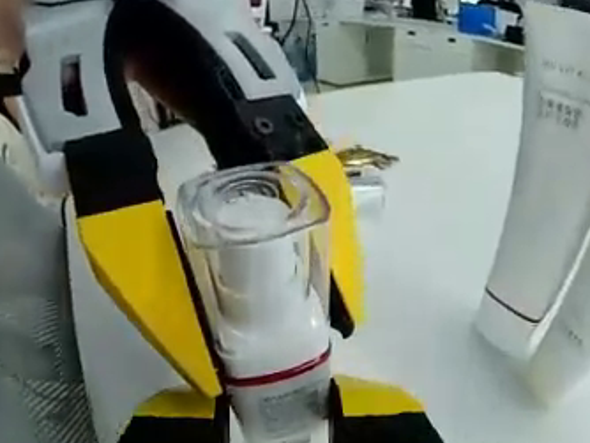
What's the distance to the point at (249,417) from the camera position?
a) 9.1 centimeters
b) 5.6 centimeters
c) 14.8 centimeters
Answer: a)
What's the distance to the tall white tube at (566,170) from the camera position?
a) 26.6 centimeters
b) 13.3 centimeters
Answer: b)
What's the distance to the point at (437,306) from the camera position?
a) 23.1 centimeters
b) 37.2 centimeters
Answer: a)
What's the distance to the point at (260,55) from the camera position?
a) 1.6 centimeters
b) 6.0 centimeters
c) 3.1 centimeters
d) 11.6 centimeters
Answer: d)
